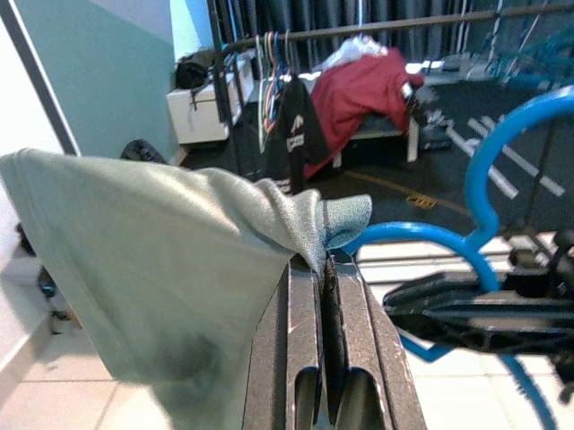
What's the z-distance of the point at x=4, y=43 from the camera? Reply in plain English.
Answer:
From where the picture was taken, the point at x=4, y=43 is about 1067 mm away.
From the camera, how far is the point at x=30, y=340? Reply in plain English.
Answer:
From the viewpoint of this photo, the point at x=30, y=340 is 1080 mm away.
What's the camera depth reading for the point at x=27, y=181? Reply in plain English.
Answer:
The photo places the point at x=27, y=181 at a depth of 164 mm.
